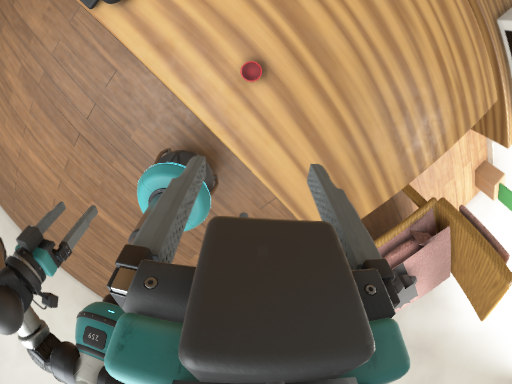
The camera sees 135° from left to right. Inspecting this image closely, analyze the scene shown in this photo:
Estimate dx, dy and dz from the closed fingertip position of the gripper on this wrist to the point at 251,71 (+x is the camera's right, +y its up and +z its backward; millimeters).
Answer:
(-9, 175, -144)

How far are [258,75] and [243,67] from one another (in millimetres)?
28

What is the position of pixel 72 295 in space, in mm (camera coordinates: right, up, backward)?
(-2254, -1271, -1773)

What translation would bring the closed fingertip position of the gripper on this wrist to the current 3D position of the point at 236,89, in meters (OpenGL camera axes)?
(-0.033, 0.150, -0.160)

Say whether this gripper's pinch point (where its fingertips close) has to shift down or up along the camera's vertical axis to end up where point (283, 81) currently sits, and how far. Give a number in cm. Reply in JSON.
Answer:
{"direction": "up", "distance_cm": 16.3}

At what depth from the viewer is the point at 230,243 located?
43 millimetres

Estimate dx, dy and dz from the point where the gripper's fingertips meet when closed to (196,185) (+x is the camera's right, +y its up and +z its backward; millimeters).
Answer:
(-40, -14, 28)

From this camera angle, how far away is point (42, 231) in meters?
0.243

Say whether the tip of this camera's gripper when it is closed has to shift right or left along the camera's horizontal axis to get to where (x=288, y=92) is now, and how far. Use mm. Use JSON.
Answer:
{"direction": "right", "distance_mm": 53}

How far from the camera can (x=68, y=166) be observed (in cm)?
118.4

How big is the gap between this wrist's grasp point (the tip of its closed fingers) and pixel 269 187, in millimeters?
260

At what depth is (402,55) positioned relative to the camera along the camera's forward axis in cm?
28.5

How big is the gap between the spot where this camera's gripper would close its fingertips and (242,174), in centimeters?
111.4

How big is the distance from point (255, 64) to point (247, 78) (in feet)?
0.088

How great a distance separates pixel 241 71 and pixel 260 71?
32 millimetres

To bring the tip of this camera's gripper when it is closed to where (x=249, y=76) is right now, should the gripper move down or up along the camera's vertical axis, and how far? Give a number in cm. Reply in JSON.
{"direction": "up", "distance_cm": 16.8}

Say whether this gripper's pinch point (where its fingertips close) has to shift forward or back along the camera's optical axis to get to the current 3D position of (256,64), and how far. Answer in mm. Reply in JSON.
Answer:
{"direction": "forward", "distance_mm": 138}

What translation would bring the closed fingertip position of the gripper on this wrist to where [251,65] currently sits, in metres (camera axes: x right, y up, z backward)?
(-0.008, 0.184, -0.138)

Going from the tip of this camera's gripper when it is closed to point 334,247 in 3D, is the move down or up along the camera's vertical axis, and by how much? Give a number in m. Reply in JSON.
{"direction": "down", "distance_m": 0.030}

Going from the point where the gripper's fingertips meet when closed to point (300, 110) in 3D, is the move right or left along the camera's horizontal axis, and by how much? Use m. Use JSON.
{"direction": "right", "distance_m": 0.075}
